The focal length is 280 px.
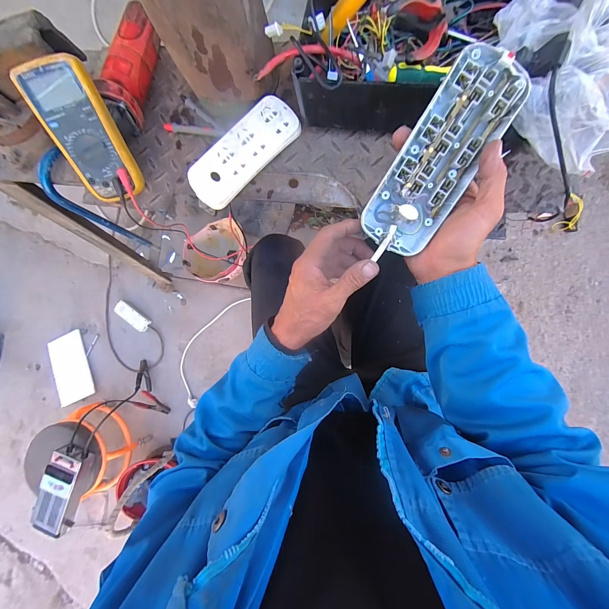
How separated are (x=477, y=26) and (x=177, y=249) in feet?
4.012

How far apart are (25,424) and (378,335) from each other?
1778mm

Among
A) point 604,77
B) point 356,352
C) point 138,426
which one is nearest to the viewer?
point 604,77

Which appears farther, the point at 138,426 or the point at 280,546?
the point at 138,426

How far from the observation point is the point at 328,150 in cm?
43.1

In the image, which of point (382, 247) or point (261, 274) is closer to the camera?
point (382, 247)

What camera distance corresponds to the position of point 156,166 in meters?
0.486

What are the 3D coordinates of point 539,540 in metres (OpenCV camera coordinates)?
(0.172, 0.173, 0.204)

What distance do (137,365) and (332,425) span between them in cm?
118.6

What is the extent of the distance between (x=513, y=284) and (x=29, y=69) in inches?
52.70

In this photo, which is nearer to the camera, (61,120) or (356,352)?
(61,120)

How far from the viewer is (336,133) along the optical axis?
43.4cm

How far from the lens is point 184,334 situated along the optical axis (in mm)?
1241

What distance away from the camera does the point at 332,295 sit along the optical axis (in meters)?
0.298

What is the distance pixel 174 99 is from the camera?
0.509 meters

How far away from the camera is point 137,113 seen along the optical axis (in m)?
0.473

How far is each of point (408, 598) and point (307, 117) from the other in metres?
0.514

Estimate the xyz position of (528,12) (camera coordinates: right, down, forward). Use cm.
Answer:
(26.8, -34.9, 33.4)

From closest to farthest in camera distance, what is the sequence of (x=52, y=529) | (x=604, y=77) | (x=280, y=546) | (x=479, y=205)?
(x=280, y=546), (x=479, y=205), (x=604, y=77), (x=52, y=529)

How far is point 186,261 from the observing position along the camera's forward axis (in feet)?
3.669

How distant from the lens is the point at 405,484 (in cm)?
22.2

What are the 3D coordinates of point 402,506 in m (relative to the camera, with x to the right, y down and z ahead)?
(0.069, 0.141, 0.196)

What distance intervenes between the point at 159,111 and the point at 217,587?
653 millimetres
